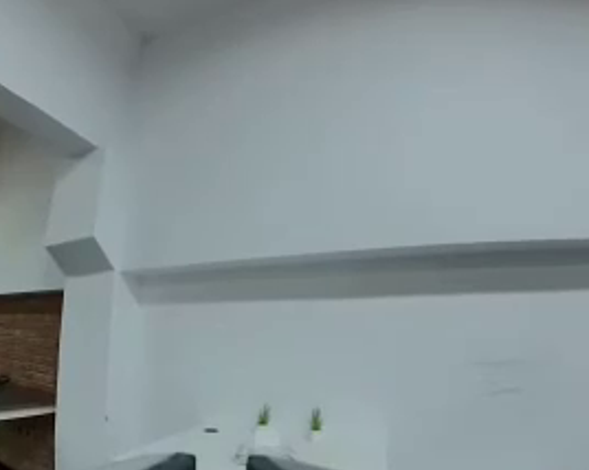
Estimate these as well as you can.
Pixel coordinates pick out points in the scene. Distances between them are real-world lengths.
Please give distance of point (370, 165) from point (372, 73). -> approx. 0.49 m
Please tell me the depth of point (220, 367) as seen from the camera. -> approx. 1.39 m
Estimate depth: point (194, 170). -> approx. 1.58 m
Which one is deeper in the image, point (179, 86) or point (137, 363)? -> point (179, 86)
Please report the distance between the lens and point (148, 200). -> approx. 1.60 m
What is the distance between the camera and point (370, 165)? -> approx. 1.37 m
